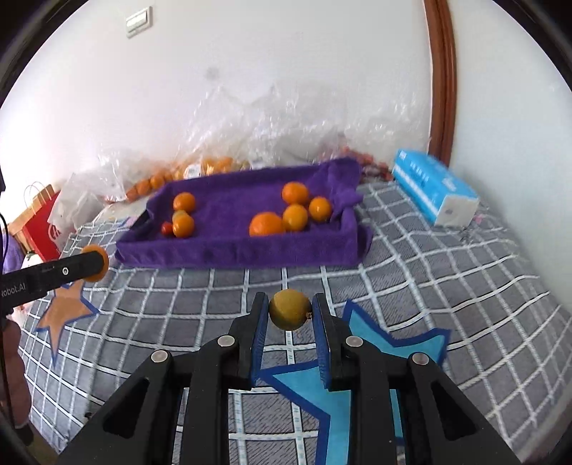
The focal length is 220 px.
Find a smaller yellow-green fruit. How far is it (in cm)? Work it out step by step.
Position in the image: (289, 309)
Edge pixels: (290, 289), (290, 331)
Size in pixels = 331 - 289 = 42 px
Physical size ≈ 2.3 cm
Depth = focal length * physical size / size in pixels = 220 * 2.3 / 42 = 12.0 cm
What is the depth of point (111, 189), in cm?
40.3
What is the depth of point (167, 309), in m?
0.205
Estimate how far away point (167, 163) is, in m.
0.507
